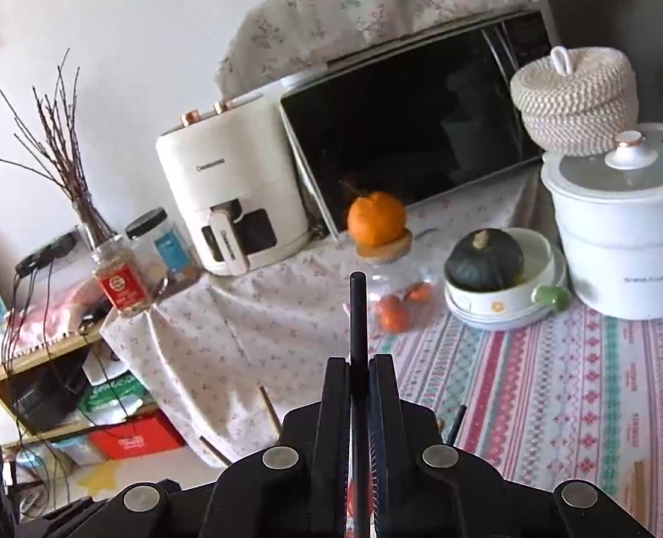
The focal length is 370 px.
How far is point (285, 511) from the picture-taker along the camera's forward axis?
0.071m

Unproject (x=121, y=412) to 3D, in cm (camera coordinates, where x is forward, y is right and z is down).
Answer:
(90.6, -48.7, 33.3)

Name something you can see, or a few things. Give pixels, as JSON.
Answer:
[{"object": "black chopstick", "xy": [358, 317]}]

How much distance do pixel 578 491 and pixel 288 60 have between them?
0.620m

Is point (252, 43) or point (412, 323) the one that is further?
point (412, 323)

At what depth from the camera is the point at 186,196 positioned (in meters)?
0.778

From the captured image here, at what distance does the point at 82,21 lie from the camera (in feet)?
2.687

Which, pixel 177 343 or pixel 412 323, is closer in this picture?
pixel 412 323

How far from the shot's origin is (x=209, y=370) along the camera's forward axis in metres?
0.874

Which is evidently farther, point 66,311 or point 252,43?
point 66,311

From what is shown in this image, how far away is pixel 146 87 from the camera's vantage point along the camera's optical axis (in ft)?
2.965

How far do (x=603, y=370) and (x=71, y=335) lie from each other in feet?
3.314

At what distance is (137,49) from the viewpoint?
865 mm

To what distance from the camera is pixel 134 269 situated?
0.827 meters

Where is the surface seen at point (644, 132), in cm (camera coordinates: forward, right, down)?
(46.1, 41.5, -17.8)

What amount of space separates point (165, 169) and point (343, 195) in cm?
34.4

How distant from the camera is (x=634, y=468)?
0.312 meters

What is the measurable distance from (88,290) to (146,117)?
0.432 m
